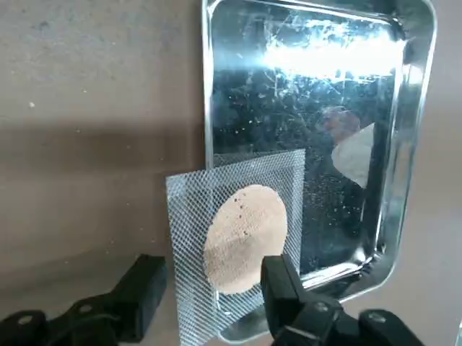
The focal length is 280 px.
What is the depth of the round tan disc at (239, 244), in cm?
20.7
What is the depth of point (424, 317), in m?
0.383
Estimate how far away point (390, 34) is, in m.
0.235
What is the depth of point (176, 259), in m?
0.166
